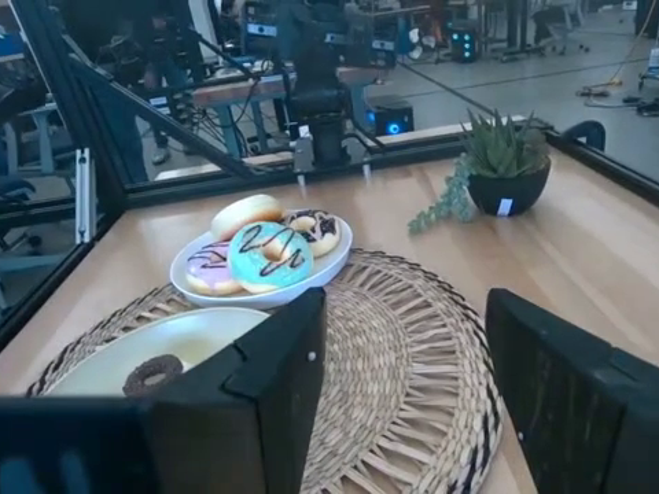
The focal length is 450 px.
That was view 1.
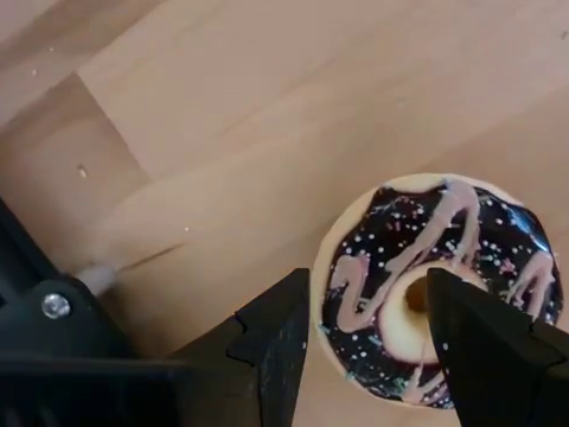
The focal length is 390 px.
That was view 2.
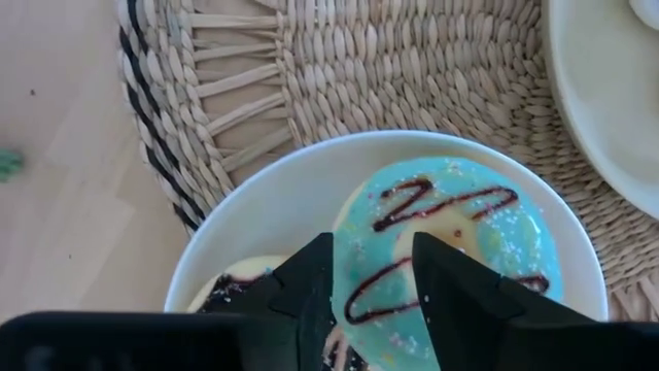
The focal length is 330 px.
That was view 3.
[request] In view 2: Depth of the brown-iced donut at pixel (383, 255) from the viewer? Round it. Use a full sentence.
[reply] The distance between the lens and the brown-iced donut at pixel (383, 255) is 0.10 m.
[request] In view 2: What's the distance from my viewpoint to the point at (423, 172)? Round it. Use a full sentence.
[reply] In camera coordinates, the point at (423, 172) has a depth of 0.13 m.
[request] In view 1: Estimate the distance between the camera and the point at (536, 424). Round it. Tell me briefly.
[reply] The point at (536, 424) is at a depth of 0.08 m.
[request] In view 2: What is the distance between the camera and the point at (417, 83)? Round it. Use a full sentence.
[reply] The camera sees the point at (417, 83) at a depth of 0.12 m.
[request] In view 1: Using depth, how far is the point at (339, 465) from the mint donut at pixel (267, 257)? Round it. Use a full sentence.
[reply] The direct distance between the point at (339, 465) and the mint donut at pixel (267, 257) works out to 0.21 m.
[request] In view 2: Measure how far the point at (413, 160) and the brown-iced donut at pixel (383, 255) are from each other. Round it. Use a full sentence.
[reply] The distance of the point at (413, 160) from the brown-iced donut at pixel (383, 255) is about 0.04 m.
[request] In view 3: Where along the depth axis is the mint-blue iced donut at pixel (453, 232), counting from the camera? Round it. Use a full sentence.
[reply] The mint-blue iced donut at pixel (453, 232) lies at roughly 0.12 m from the camera.
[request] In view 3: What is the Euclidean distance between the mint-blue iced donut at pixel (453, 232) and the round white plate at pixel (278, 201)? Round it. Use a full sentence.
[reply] Between the mint-blue iced donut at pixel (453, 232) and the round white plate at pixel (278, 201), the distance is 0.07 m.
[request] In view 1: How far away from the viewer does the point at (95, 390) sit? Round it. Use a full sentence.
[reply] The camera is separated from the point at (95, 390) by 0.35 m.
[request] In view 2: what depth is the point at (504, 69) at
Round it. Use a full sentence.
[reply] Measured from the camera, the point at (504, 69) is 0.12 m away.
